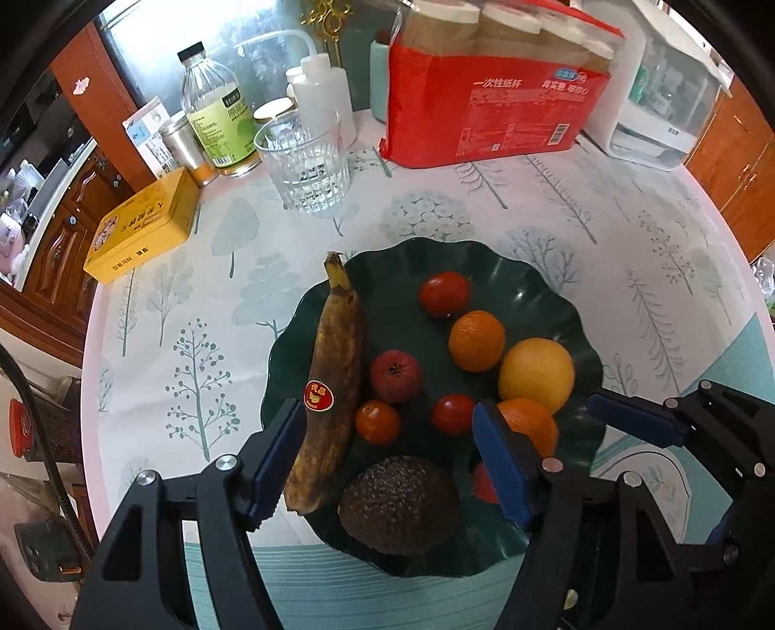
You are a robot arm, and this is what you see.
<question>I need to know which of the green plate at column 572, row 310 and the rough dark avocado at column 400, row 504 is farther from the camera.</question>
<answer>green plate</answer>
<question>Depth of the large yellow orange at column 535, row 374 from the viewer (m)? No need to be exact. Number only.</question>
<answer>0.16</answer>
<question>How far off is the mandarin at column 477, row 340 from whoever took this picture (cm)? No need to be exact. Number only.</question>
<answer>18</answer>
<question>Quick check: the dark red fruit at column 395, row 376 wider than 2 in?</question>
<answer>No</answer>
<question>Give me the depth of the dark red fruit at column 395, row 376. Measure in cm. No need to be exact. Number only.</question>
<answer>18</answer>
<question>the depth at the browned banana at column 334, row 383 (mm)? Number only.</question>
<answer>176</answer>
